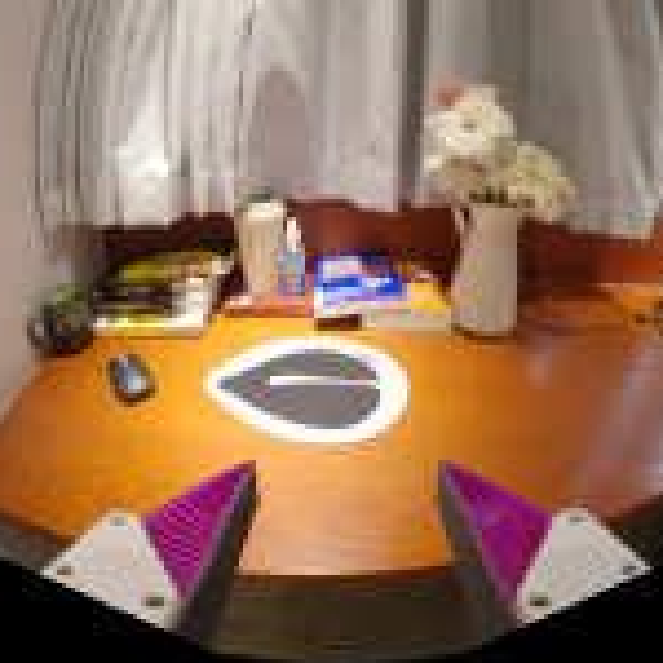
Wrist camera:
the spot at <338, 395> distance from viewpoint: 48.8 centimetres
camera range to the spot at <148, 50>: 41.3 centimetres
lens-to-spot at <461, 170> distance: 48.5 centimetres
the spot at <125, 519>/the spot at <448, 307> farther from lens: the spot at <448, 307>
farther one between the spot at <311, 506> and the spot at <501, 68>: the spot at <501, 68>
